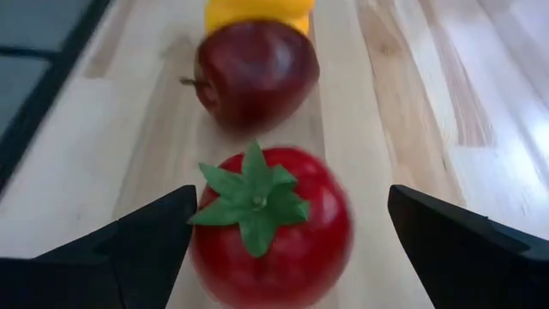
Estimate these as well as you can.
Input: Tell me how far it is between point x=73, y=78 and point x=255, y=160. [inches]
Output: around 7.1 inches
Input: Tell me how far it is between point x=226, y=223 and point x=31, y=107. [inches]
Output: around 7.3 inches
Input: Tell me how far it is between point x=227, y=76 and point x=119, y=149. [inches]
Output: around 3.5 inches
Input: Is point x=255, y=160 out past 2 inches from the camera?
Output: yes
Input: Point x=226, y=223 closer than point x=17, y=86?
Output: yes
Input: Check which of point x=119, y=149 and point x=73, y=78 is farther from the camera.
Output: point x=73, y=78
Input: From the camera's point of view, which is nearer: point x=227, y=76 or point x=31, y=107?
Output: point x=227, y=76
